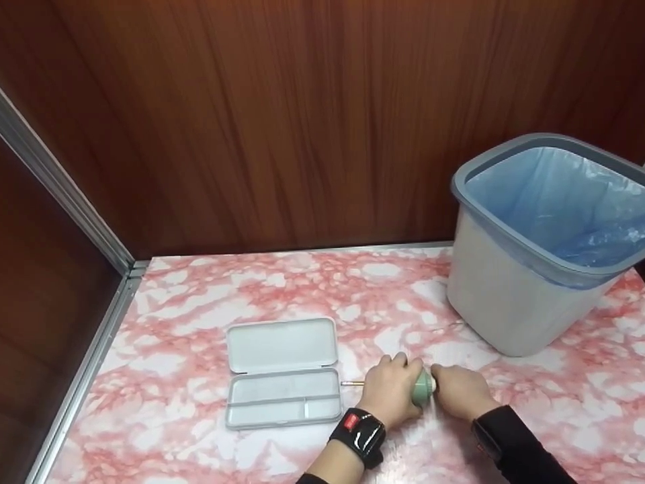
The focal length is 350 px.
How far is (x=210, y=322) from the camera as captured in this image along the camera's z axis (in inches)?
29.48

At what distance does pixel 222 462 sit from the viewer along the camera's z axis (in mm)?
572

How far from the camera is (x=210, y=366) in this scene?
68.7 centimetres

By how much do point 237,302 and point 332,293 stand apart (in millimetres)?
210

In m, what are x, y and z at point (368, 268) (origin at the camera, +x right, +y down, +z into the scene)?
(0.106, 0.062, 0.808)

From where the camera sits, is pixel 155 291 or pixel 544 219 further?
pixel 155 291

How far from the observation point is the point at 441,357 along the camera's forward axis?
0.651 metres

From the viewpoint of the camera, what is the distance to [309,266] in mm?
831

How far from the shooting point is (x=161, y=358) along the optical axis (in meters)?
0.709

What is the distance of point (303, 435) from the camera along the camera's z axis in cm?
59.0

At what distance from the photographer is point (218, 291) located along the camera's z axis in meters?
0.809

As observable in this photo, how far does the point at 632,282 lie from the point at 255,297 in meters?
0.787

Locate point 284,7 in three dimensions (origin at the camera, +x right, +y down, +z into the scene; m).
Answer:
(-0.056, -0.341, 0.520)

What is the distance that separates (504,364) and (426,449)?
0.209 metres

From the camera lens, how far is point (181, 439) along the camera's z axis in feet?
1.979

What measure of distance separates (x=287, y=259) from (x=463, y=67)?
52.9 centimetres

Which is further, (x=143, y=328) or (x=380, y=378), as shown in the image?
(x=143, y=328)

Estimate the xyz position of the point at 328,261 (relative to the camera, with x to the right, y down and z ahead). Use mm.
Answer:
(15, 47, 831)

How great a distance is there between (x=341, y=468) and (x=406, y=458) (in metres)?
0.169

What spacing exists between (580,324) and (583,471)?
0.260 metres

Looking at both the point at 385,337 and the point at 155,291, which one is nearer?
the point at 385,337

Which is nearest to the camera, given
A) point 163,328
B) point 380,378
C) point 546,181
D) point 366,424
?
point 366,424

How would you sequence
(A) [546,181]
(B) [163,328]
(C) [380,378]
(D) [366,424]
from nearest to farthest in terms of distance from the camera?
1. (D) [366,424]
2. (C) [380,378]
3. (A) [546,181]
4. (B) [163,328]
